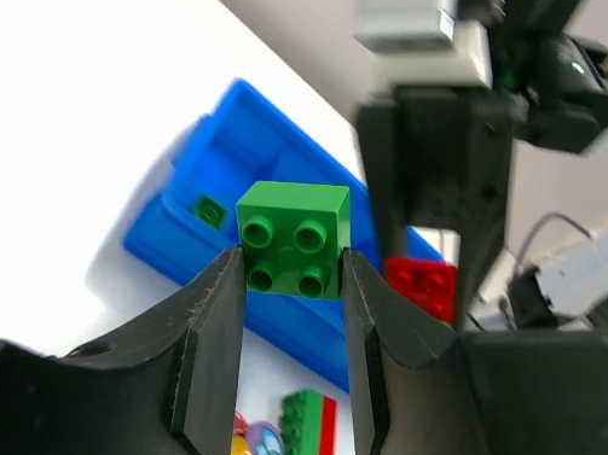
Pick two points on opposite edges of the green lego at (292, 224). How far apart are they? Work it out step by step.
True size ≈ 3.5 cm
Opposite edges: (288, 294), (296, 182)
Apparent size = √((296 - 288)² + (294 - 182)²) = 112 px
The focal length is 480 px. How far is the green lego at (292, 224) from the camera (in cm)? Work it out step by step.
Distance from the camera = focal length · true size / apparent size = 480 · 3.5 / 112 = 15.0 cm
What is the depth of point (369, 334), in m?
0.08
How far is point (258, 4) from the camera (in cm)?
72.7
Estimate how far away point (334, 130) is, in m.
0.74
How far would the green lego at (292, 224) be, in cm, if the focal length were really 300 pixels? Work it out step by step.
Distance from the camera = focal length · true size / apparent size = 300 · 3.5 / 112 = 9.4 cm
